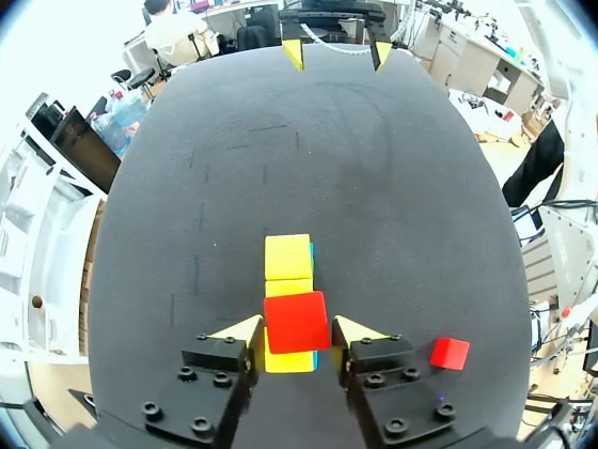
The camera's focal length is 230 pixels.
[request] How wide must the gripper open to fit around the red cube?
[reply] Looks like 1.2 in.
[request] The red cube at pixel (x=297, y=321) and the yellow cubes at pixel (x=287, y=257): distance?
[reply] I get 2.0 in.
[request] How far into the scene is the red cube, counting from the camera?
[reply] The camera is 4.2 in from the red cube.
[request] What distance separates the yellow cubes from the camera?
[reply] I'd say 5.8 in.
